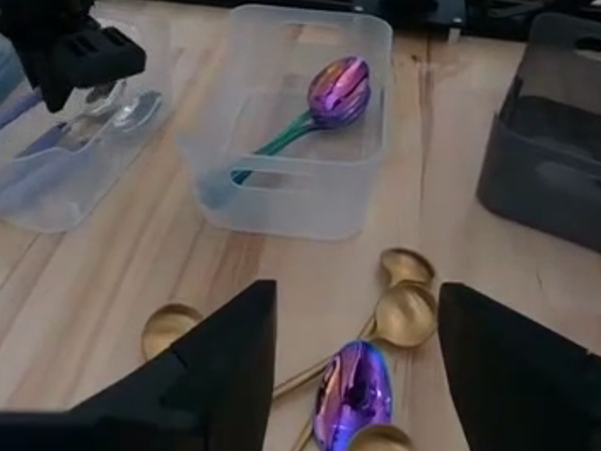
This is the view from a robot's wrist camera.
Input: How much more forward travel do the fingers need to be level with the rainbow spoon?
A) 79 mm
B) 689 mm
C) 162 mm
D) 334 mm
Output: C)
Input: Determine, in the wrist camera frame, whether the TCP must shift up or down to point straight at the rainbow spoon.
A) down
B) up
Output: A)
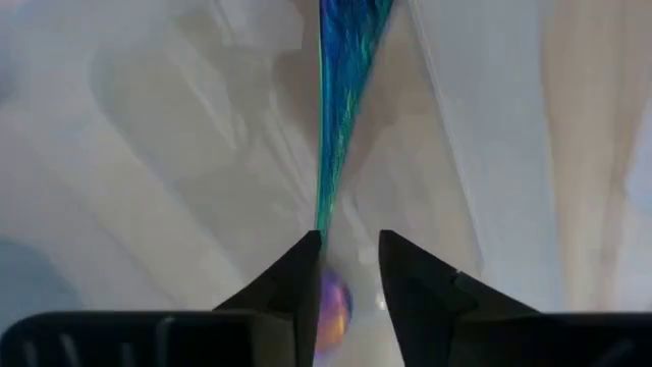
Input: How much more forward travel do the fingers need to be level with the slim iridescent teal-purple spoon @ (342, 92) (millimeters)?
Output: 17 mm
Input: Determine, in the wrist camera frame, whether the TCP must shift up or down to point straight at the slim iridescent teal-purple spoon @ (342, 92).
A) down
B) up
Output: B)
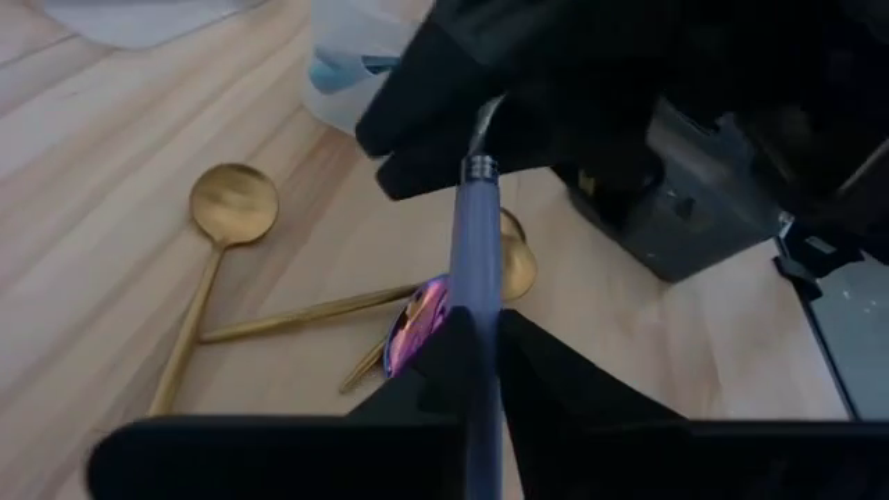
Input: How much more forward travel do the fingers need to be level with the lilac-handled spoon @ (475, 263) (millimeters)?
Output: 11 mm
Input: Determine, in the wrist camera frame, whether the TCP must shift up or down to point straight at the lilac-handled spoon @ (475, 263).
A) down
B) up
Output: B)
